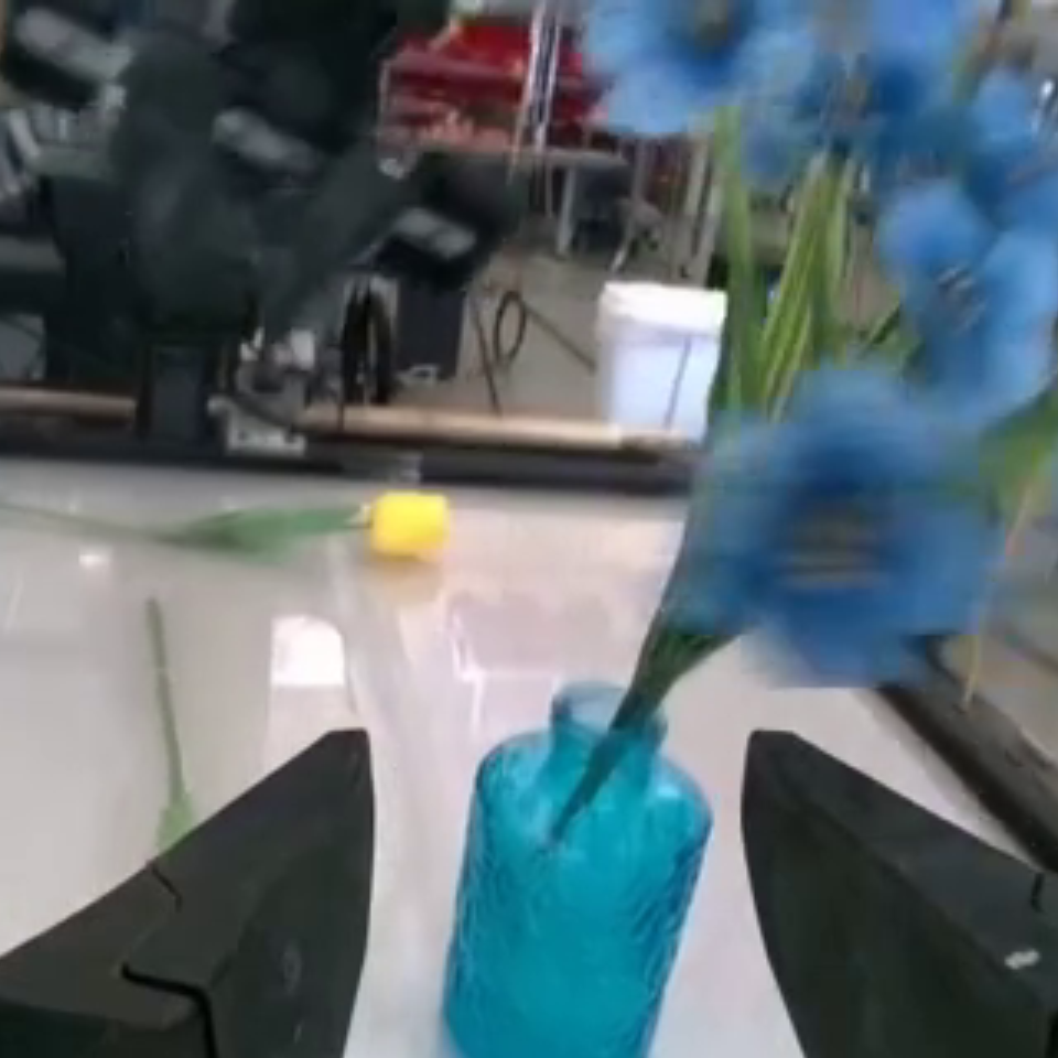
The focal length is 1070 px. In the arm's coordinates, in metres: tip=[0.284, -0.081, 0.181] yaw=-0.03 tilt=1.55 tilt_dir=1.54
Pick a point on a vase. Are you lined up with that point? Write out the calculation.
Vase: at (573, 900)
Where the gripper would land if lowered vertically: below the image
Offset right in the image ≈ 0.030 m
Offset up in the image ≈ 0.126 m
Image right, in the arm's axes = (cos(yaw), sin(yaw)) = (cos(-0.03), sin(-0.03)) = (1.000, -0.030)
Image up, in the arm's axes = (-sin(yaw), cos(yaw)) = (0.030, 1.000)
Move = offset right · image right + offset up · image up = 0.030 · (1.000, -0.030) + 0.126 · (0.030, 1.000) = (0.034, 0.125) m
New position = tip + move = (0.284, -0.081) + (0.034, 0.125) = (0.318, 0.044) m
Distance to move = √(0.034² + 0.125²) = 0.130 m
Lined up (within 0.02 m)? 0.130 ≥ 0.02, so no
